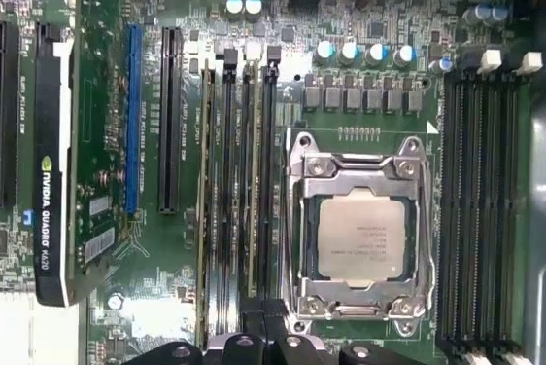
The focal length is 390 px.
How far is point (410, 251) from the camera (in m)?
0.193
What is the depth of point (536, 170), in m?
0.197
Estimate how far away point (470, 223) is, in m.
0.197
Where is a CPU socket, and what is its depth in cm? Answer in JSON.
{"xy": [358, 261], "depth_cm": 19.0}
